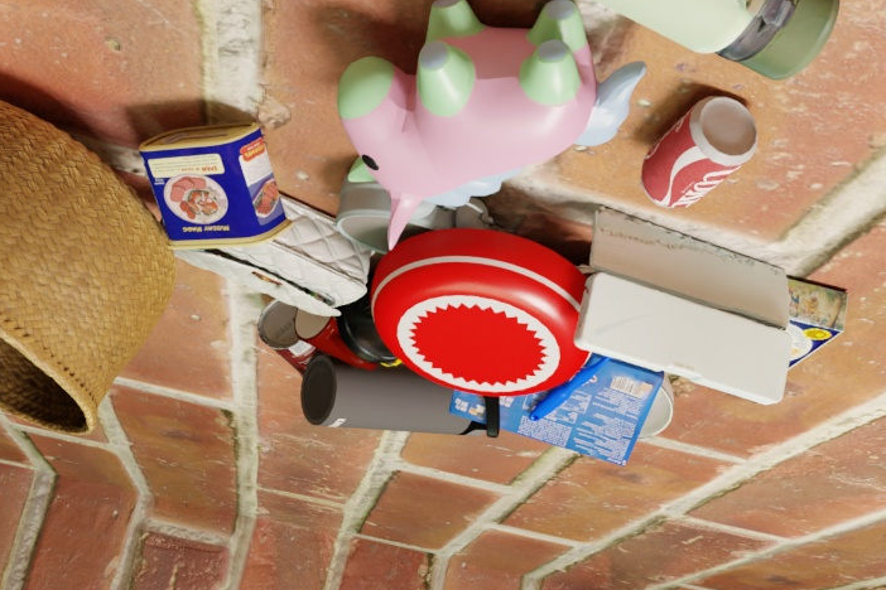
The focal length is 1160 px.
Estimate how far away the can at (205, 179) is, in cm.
99.0
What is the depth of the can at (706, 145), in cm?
84.3
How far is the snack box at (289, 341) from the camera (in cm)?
138.8
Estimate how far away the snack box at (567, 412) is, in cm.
122.9
